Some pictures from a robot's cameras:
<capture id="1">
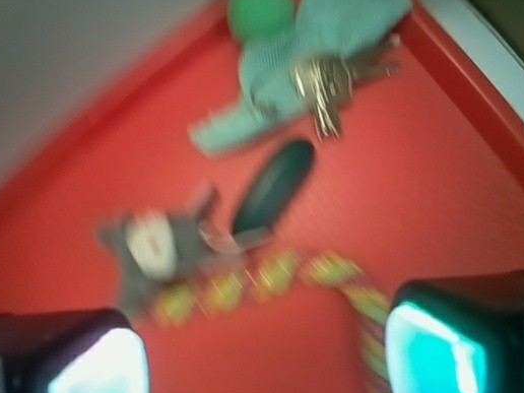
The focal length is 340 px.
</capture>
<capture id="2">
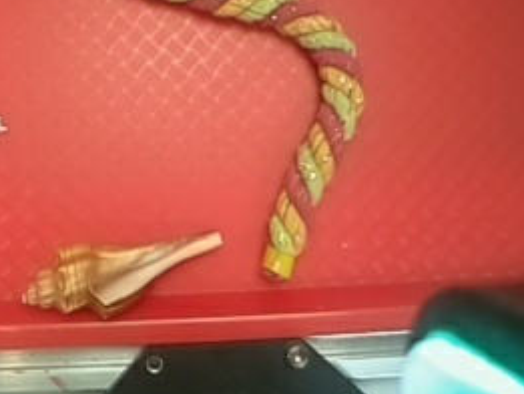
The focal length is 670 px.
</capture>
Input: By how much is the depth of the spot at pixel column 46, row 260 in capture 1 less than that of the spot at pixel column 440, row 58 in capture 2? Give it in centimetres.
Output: 8.3
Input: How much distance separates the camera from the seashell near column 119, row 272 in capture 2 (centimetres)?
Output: 27.7
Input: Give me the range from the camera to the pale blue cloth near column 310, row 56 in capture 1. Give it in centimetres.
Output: 21.2
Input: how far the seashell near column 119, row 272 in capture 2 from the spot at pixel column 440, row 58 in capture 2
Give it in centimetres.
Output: 17.6
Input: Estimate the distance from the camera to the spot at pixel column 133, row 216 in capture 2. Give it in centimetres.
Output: 29.5
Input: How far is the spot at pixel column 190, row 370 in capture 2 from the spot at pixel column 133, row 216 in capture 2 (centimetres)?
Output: 7.1
